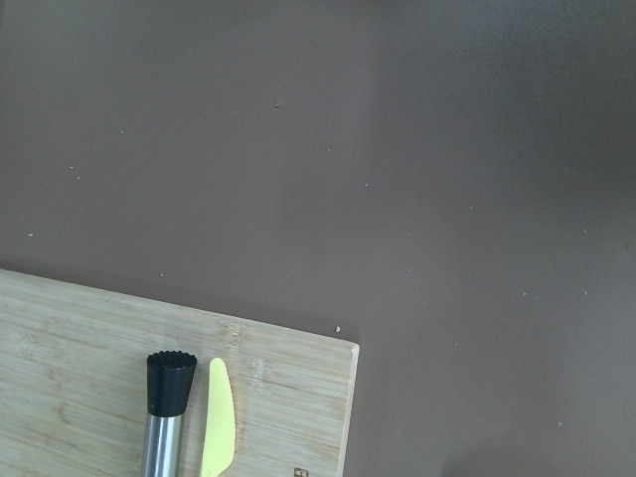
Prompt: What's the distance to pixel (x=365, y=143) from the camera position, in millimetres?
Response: 305

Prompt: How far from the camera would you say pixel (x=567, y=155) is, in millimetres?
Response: 270

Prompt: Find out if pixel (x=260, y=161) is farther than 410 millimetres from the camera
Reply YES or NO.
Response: NO

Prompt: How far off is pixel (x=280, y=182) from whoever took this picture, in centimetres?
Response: 32.2

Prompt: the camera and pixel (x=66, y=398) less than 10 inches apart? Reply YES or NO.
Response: NO

